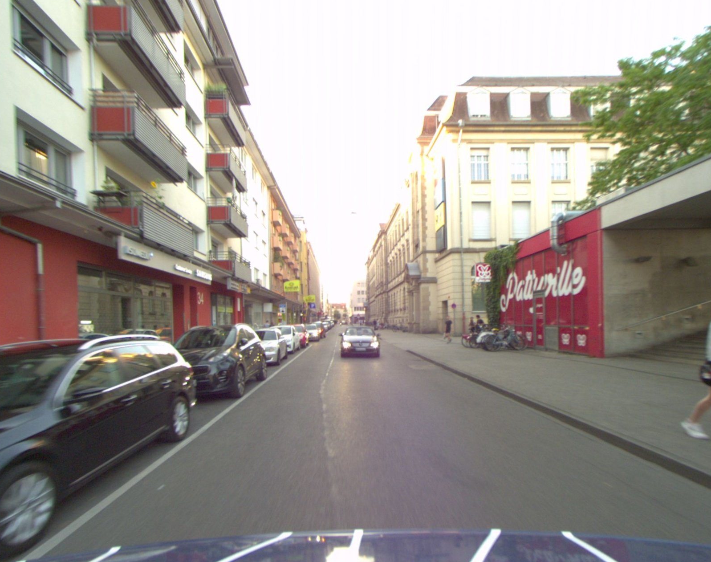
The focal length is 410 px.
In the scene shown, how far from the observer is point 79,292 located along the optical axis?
11186 mm

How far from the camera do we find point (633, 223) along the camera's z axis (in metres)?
12.1

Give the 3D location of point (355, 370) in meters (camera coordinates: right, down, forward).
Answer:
(0.00, 3.01, 13.21)

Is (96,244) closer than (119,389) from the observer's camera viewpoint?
No

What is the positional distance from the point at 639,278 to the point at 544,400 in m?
8.16

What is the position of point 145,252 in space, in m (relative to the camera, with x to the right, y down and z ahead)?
(-6.23, -0.78, 12.28)

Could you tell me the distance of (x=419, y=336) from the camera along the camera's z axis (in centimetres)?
3388

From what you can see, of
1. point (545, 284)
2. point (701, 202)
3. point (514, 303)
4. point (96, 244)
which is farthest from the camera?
point (514, 303)

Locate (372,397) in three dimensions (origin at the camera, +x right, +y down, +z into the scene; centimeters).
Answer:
(36, 254, 857)

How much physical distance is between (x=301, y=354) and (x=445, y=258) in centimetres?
1979

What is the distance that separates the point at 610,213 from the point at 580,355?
4.93 m

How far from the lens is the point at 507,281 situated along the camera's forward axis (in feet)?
69.0

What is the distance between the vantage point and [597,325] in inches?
523

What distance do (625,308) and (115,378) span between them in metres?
14.3

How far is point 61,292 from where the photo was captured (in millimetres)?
10244

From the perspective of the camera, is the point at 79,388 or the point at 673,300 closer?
the point at 79,388

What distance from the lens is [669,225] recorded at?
43.6 feet

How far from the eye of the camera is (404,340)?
3146 centimetres

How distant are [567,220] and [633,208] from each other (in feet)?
12.0

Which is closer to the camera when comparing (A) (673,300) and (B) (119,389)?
(B) (119,389)

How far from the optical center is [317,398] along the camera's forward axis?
8724mm

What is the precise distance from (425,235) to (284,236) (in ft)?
63.8

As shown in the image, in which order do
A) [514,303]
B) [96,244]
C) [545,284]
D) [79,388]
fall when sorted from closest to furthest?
[79,388] < [96,244] < [545,284] < [514,303]
